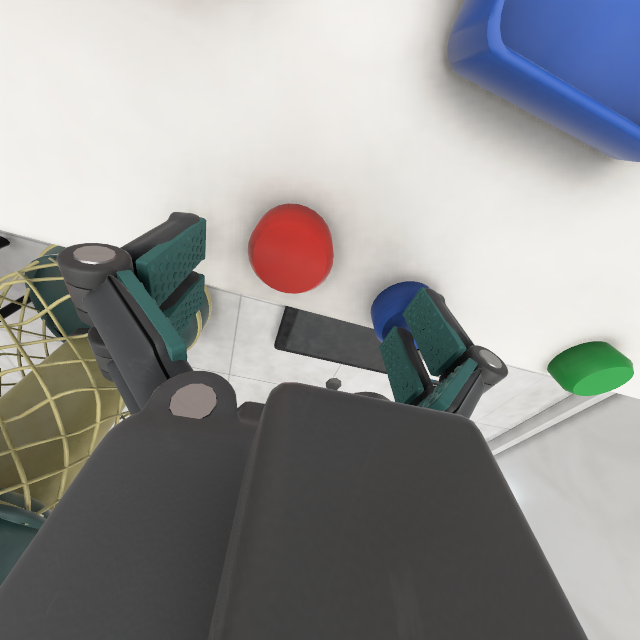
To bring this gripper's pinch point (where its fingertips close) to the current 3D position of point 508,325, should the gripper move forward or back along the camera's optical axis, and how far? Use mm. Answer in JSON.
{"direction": "forward", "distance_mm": 55}

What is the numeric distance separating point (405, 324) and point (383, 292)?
2.7 centimetres

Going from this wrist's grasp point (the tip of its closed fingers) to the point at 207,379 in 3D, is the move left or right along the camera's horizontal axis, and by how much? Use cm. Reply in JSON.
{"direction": "left", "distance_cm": 1.8}

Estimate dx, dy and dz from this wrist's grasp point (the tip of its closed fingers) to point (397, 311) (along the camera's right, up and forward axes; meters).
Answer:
(0.055, -0.009, 0.017)

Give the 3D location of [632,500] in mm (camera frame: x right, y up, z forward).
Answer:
(1651, -953, 1264)

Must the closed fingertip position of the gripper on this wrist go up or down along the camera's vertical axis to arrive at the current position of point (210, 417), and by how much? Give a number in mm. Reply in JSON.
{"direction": "down", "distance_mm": 32}

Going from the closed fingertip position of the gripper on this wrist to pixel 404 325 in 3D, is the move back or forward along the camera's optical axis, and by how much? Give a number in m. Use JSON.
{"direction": "forward", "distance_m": 0.023}

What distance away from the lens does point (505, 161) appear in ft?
0.40

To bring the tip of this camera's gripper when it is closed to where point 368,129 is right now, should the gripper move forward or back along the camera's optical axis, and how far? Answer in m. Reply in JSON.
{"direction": "back", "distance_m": 0.023}

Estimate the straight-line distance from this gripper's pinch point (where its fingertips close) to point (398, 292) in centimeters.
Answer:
6.2

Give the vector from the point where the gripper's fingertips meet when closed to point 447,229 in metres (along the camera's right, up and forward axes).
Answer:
(0.082, 0.040, 0.007)

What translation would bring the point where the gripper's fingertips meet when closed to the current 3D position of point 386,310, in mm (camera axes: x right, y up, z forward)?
(49, -8, 21)

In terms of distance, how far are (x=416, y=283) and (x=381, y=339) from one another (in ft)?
0.15

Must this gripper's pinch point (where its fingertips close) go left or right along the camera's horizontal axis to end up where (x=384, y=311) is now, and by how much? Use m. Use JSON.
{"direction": "right", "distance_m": 0.048}

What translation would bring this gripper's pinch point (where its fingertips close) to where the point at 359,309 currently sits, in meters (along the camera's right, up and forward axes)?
(0.036, -0.006, 0.045)

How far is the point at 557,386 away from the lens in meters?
1.50

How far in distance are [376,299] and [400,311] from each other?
2.5 centimetres

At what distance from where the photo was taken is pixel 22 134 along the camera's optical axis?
11.4cm

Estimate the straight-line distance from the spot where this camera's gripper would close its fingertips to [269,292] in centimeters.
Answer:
4.7

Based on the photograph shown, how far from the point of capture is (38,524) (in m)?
0.50
